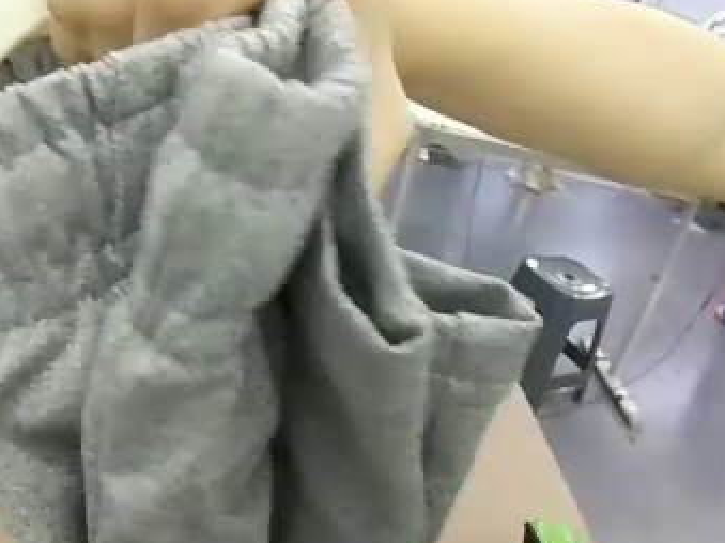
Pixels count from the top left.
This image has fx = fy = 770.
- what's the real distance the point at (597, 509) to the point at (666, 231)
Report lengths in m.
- 2.68 m
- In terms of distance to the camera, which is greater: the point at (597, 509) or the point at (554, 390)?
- the point at (554, 390)
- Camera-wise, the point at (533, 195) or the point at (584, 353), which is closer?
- the point at (584, 353)
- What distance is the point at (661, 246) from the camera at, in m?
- 4.08 m
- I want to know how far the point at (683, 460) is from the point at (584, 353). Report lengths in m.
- 0.49 m
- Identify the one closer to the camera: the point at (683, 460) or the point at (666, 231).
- the point at (683, 460)
